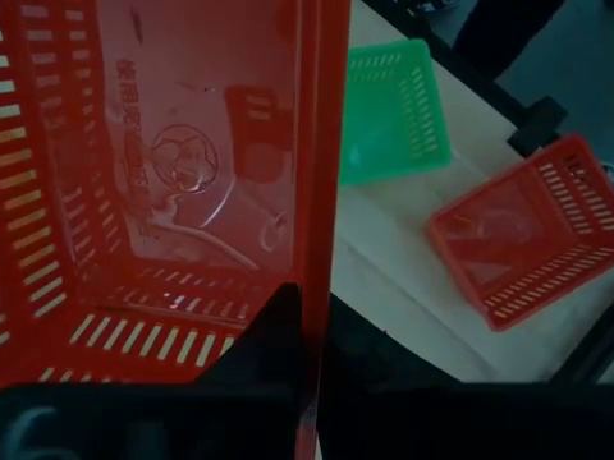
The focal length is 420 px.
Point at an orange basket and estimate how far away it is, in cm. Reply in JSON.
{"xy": [96, 134], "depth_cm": 17.0}
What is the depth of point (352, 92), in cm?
41.0
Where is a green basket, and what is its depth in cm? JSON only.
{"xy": [395, 134], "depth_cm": 40.9}
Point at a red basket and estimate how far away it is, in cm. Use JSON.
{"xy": [537, 231], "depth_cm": 40.1}
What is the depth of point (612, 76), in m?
1.242
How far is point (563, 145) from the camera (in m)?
0.359
